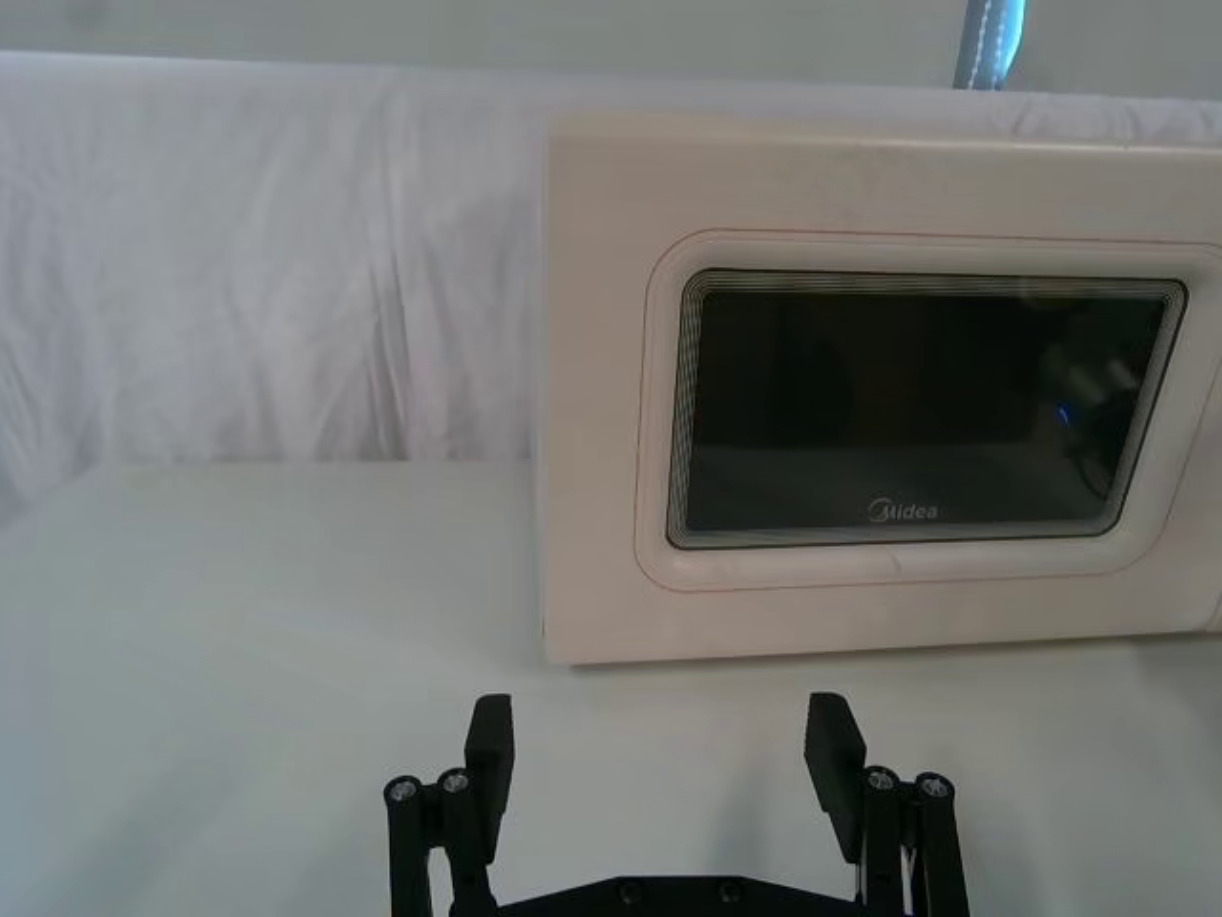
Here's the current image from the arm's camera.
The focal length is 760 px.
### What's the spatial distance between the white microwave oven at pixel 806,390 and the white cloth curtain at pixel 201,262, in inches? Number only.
21.1

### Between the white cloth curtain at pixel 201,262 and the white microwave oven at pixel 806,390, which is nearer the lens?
white microwave oven

